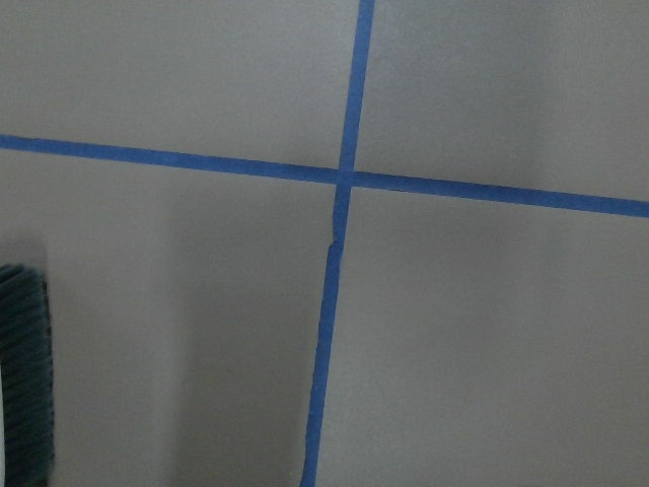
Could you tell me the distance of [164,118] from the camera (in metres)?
0.321

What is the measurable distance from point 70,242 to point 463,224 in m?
0.270

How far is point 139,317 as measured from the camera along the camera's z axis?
12.80 inches

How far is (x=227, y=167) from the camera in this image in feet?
1.043

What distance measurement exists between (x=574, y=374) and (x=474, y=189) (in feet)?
0.446

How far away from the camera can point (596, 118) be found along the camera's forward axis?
0.974 feet

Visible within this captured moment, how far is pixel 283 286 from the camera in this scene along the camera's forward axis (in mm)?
316

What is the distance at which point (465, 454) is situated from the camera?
1.011 ft

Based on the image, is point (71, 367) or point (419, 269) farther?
point (71, 367)

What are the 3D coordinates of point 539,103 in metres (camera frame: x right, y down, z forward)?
(0.137, -0.088, 0.300)

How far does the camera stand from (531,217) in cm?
30.2

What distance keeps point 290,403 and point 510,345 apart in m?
0.150

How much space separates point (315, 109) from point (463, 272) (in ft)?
0.477

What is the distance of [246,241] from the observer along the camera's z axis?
0.318 metres

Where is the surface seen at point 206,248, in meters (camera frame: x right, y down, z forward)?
(-0.082, 0.004, 0.320)

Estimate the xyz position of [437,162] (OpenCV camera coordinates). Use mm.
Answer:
(73, -52, 306)

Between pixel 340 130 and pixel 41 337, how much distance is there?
0.251 m

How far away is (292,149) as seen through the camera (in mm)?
314

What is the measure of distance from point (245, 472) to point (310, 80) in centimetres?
26.9
